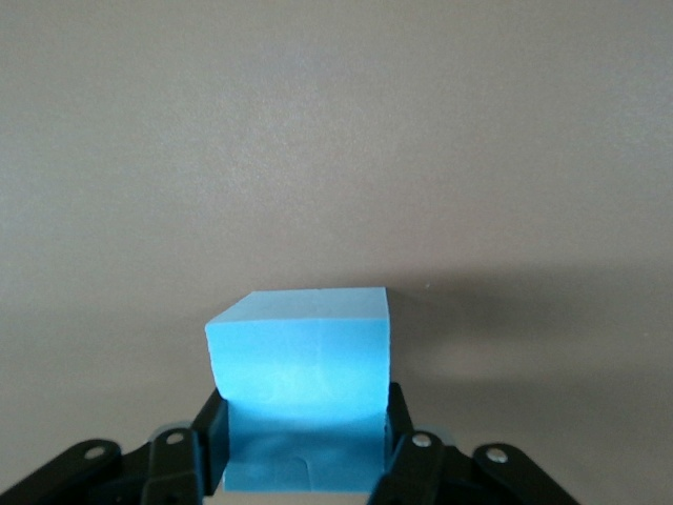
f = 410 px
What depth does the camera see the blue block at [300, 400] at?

Estimated at 134 millimetres.

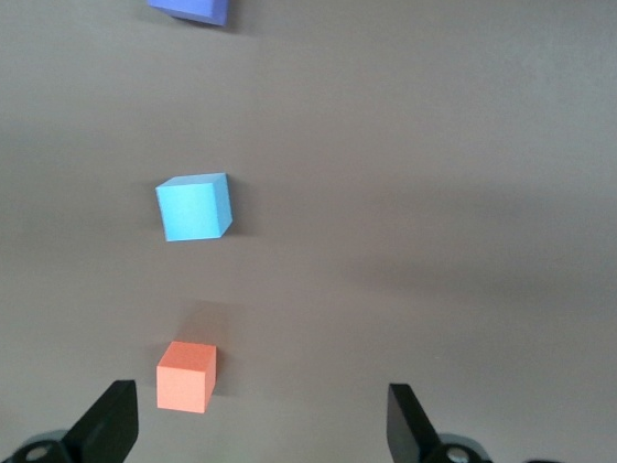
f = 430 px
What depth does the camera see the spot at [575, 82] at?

Estimated at 455 millimetres.

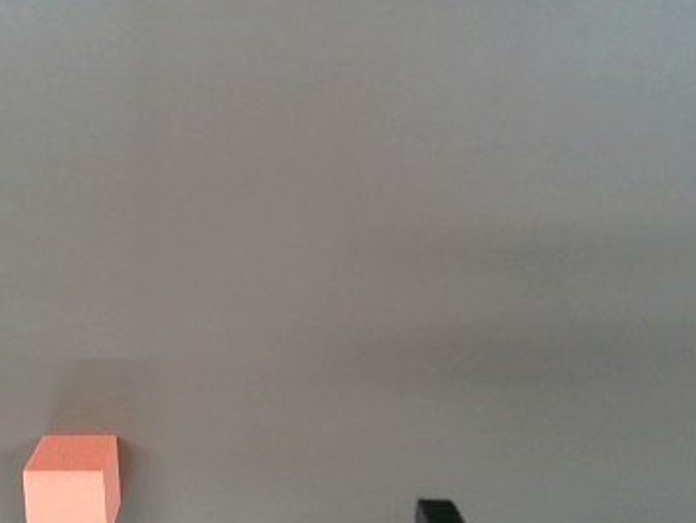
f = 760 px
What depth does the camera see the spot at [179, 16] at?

Estimated at 523 millimetres.

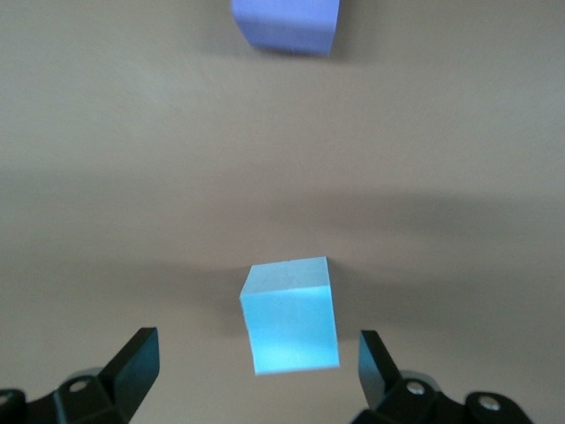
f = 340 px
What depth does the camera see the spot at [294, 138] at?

Estimated at 262 millimetres.

